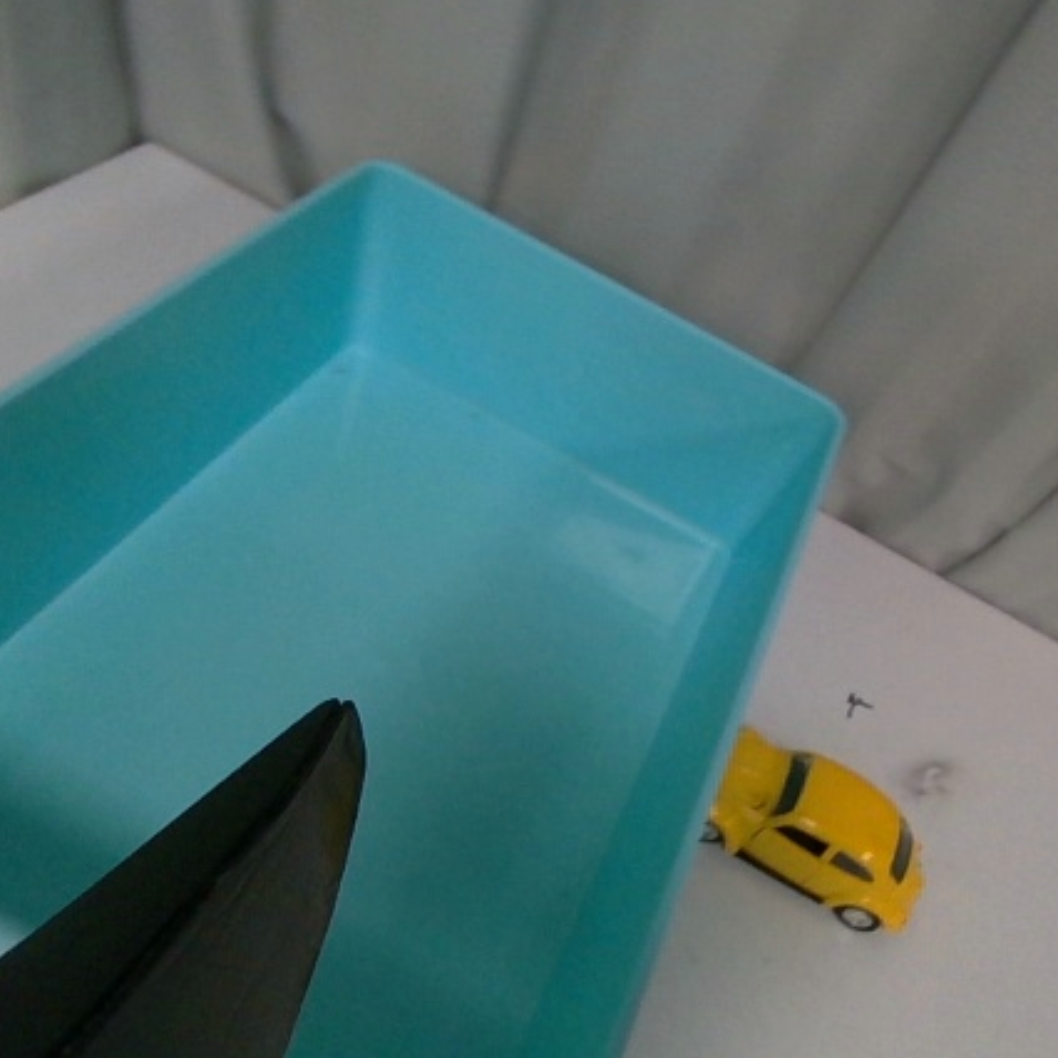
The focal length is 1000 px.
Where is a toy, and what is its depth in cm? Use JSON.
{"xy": [810, 820], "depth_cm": 37.6}
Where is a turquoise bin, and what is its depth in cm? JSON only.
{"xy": [396, 465], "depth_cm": 46.8}
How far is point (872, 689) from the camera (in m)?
0.49
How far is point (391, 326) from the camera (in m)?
0.48
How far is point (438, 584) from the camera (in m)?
0.43
